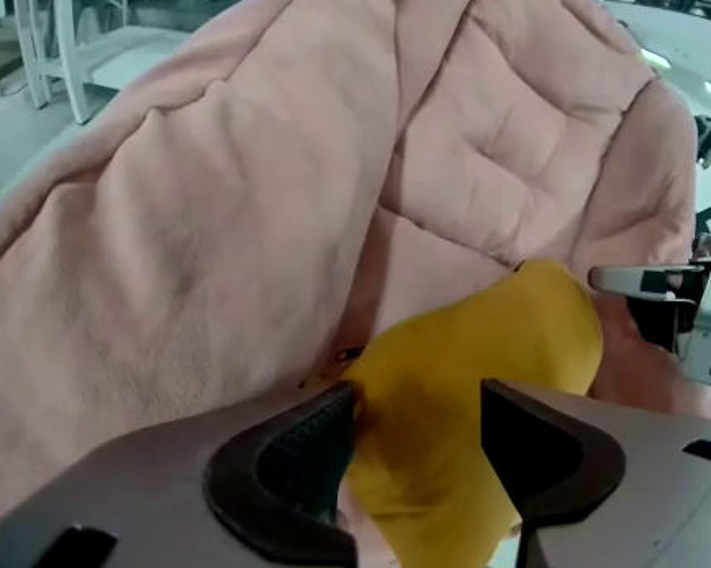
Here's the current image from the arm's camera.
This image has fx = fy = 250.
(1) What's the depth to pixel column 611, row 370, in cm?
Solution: 21.0 centimeters
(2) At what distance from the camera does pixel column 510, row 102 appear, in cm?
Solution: 25.3 centimeters
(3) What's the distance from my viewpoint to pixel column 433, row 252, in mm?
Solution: 298 millimeters
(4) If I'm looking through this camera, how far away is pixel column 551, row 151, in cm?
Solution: 27.7 centimeters
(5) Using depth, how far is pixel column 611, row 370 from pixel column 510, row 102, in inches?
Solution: 16.0 inches
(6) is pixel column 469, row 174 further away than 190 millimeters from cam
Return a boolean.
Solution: True
